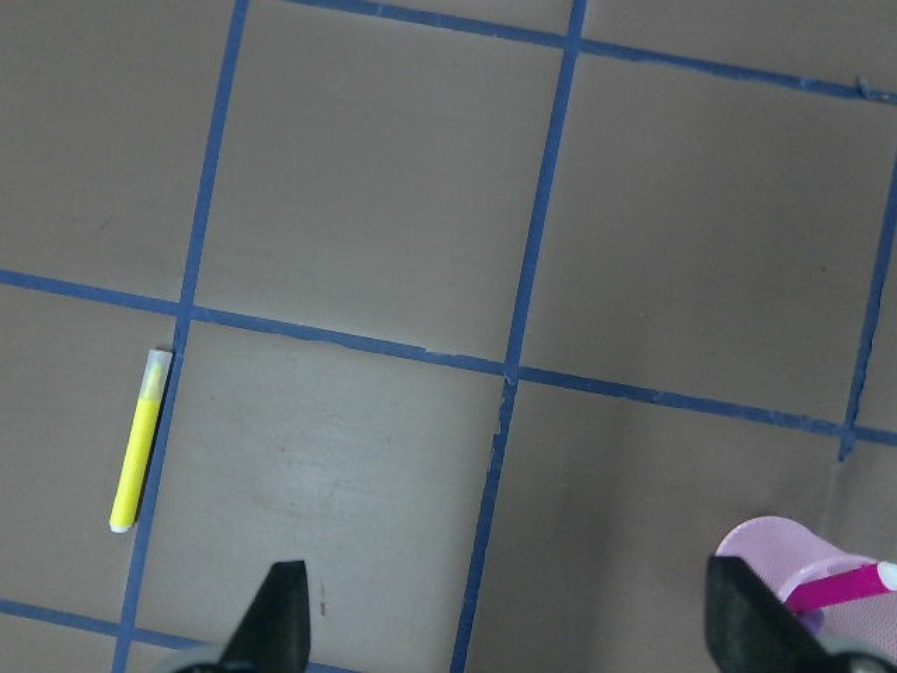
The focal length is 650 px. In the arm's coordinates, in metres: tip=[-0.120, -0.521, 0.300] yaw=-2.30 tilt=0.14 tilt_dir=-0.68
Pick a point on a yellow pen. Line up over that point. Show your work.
Yellow pen: at (140, 442)
Going straight down, the gripper lands at: (477, 431)
Error right in the image ≈ -0.239 m
Error up in the image ≈ -0.001 m
Image right, in the arm's axes = (cos(yaw), sin(yaw)) = (cos(-2.30), sin(-2.30)) = (-0.666, -0.746)
Image up, in the arm's axes = (-sin(yaw), cos(yaw)) = (0.746, -0.666)
Move = error right × image right + error up × image up = -0.239 × (-0.666, -0.746) + (-0.001) × (0.746, -0.666) = (0.158, 0.179) m
New position = tip + move = (-0.120, -0.521) + (0.158, 0.179) = (0.038, -0.342) m
Distance to move = √(0.158² + 0.179²) = 0.239 m
Lined up before moving (within 0.02 m)? 0.239 ≥ 0.02, so no
